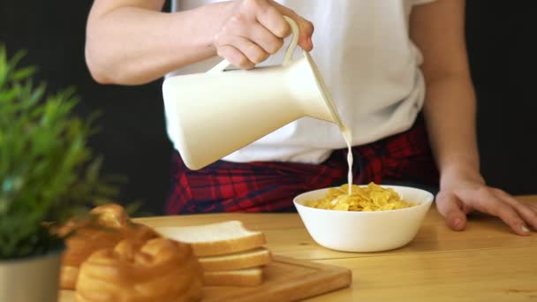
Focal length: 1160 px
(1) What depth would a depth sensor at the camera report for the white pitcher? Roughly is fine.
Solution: 1.4 meters
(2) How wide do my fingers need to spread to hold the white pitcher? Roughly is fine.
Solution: 0.1 meters
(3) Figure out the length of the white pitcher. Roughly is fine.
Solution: 0.2 meters
